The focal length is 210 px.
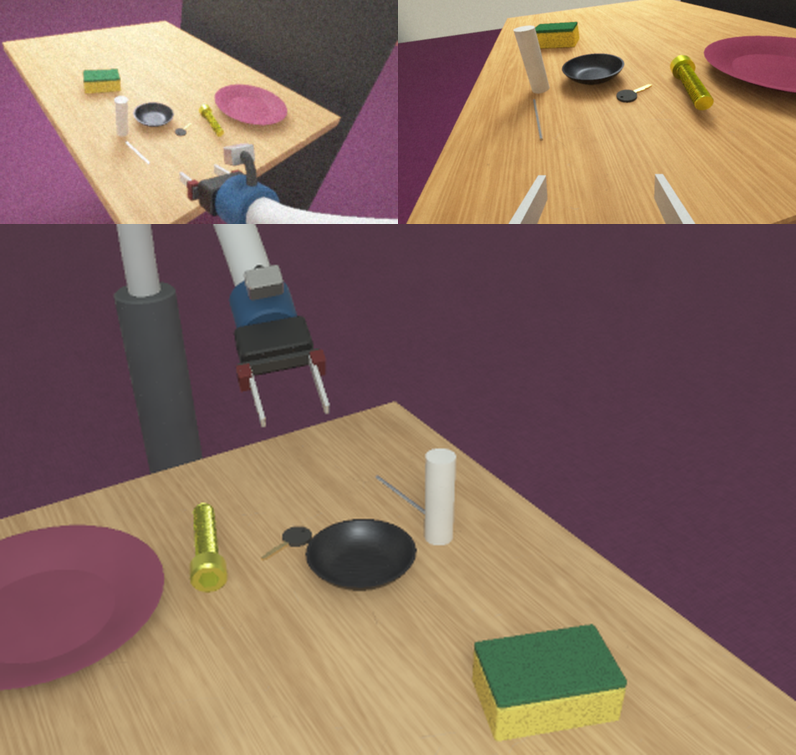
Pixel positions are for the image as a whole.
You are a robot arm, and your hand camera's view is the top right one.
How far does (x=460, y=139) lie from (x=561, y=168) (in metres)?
0.13

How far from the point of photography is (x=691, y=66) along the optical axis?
28.5 centimetres

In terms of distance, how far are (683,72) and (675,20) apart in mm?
369

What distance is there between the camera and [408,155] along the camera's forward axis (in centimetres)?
138.6

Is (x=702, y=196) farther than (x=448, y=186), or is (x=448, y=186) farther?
(x=448, y=186)

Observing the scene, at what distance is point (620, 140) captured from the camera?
0.21m

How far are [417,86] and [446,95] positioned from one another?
538mm

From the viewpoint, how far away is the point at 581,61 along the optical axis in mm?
346

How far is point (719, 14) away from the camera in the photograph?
22.59 inches

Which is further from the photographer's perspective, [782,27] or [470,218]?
[782,27]

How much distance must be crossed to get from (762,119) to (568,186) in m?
0.21

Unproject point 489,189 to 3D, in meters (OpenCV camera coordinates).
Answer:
(-0.092, 0.066, 0.175)

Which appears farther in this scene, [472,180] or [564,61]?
[564,61]

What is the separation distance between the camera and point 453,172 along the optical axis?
193 mm

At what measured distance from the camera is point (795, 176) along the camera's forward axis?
0.16 m

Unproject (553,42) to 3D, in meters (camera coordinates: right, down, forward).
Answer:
(-0.095, -0.152, 0.446)

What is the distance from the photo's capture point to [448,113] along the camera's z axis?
69.18 inches
